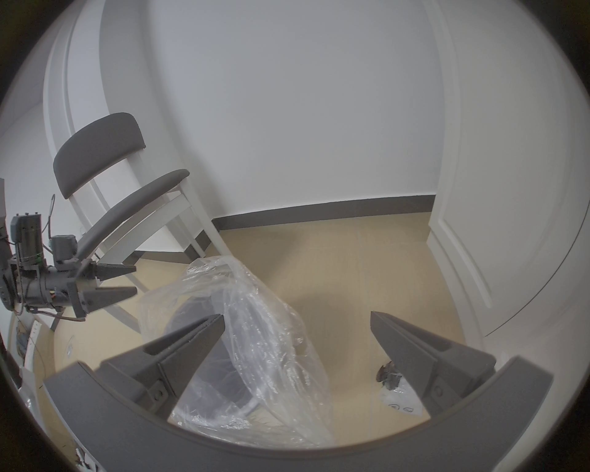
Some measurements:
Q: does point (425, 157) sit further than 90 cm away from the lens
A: No.
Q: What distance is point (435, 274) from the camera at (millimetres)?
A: It's about 402 mm away.
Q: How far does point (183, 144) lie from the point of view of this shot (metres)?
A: Its depth is about 0.616 m.
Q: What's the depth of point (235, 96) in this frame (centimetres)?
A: I'd say 46.5 cm.
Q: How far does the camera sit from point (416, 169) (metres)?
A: I'd say 0.521 m.
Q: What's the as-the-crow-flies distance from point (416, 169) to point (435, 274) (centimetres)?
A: They're about 41.6 cm apart.
